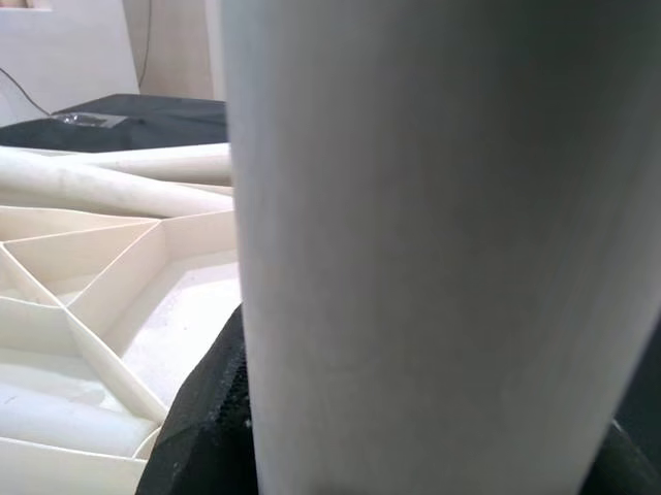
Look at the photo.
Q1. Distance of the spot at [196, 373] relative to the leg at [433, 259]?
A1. about 4.3 cm

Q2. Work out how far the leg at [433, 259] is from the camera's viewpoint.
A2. about 4.5 cm

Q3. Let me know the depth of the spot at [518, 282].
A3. about 4.5 cm

